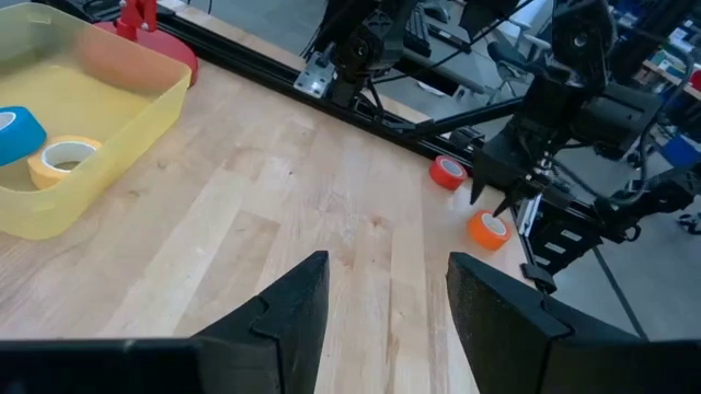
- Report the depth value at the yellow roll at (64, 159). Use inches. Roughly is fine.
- 13 in
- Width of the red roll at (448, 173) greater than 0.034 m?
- Yes
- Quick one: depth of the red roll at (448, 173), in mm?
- 596 mm
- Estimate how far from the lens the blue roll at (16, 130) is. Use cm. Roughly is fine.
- 30 cm
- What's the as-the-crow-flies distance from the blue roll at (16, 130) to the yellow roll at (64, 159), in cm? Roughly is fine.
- 4 cm
